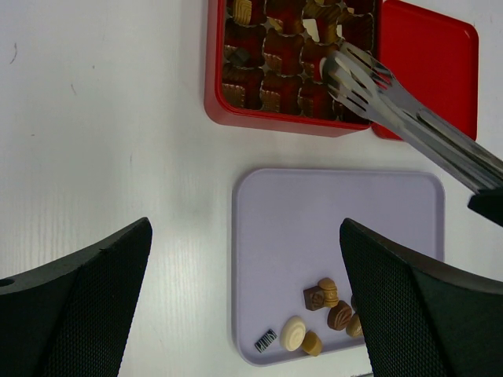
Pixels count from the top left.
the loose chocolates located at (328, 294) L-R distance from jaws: right by 9.4 centimetres
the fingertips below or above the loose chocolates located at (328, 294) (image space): above
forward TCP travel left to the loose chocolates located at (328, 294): 5.6 centimetres
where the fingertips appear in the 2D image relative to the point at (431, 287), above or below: above
